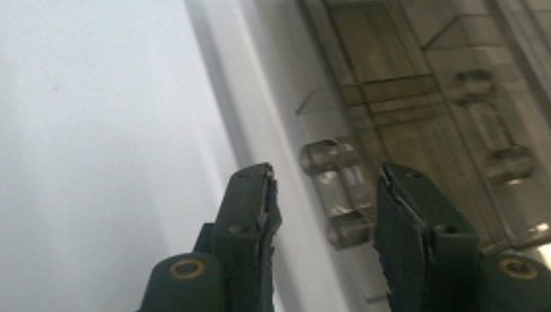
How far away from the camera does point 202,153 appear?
0.19 metres

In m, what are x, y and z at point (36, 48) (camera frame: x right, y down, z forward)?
(-0.098, -0.044, 0.180)

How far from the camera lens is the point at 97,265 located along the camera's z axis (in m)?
0.16

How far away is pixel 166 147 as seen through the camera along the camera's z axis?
0.597 ft

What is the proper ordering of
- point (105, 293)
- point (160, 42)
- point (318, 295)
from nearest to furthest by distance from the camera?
point (105, 293) < point (318, 295) < point (160, 42)

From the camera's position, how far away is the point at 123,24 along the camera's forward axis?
0.20 metres

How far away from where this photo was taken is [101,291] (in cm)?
15.4

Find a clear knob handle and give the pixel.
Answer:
(336, 194)

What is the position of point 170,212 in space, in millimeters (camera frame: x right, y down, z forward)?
(-42, 23, 173)

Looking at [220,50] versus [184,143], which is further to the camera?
[220,50]

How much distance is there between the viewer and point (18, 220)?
0.508 feet

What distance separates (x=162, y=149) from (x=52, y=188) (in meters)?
0.04

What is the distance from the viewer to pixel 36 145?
0.546 feet

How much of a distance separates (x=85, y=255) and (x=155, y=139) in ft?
0.17

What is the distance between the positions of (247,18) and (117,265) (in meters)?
0.13

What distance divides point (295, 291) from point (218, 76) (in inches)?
4.05

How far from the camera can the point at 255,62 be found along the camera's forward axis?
211 millimetres

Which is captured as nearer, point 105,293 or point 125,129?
point 105,293
